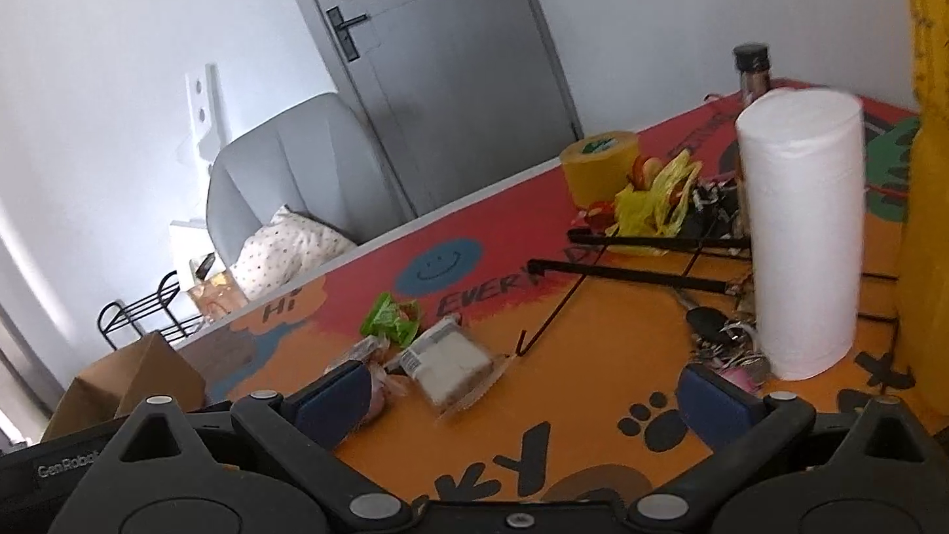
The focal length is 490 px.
**Question:** How wide is the sandwich pack at (x=451, y=358) where the fingers would close on it? Tell me briefly.
**Answer:** Maybe 5.1 cm.

**Question:** Work out which of the yellow tape roll at (x=598, y=160) and the white paper roll at (x=800, y=228) is closer to the camera. Tell me briefly.
**Answer:** The white paper roll, it seems.

